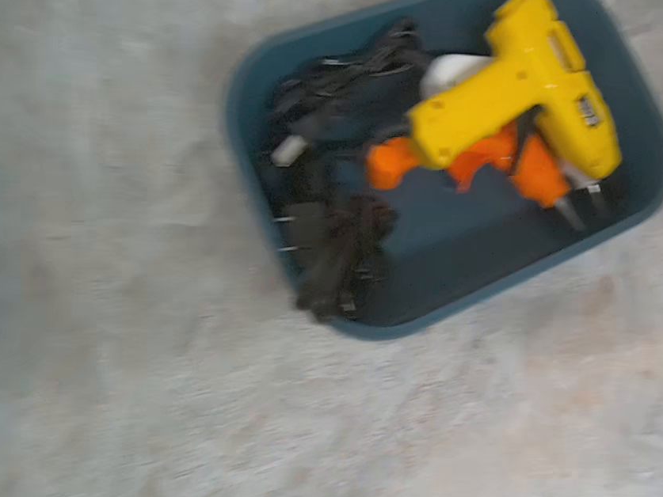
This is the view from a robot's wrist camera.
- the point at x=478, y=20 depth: 340 millimetres.
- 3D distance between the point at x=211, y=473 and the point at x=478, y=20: 295 millimetres.
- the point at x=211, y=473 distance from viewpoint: 294 millimetres.
